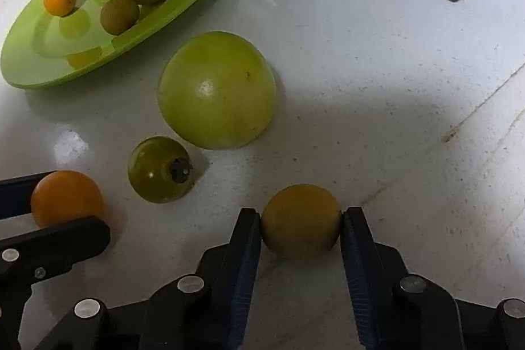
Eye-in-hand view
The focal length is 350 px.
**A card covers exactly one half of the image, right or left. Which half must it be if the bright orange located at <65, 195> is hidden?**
left

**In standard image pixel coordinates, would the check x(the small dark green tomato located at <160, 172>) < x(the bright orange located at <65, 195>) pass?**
no

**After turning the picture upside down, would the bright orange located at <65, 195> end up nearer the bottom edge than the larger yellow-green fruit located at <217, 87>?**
no

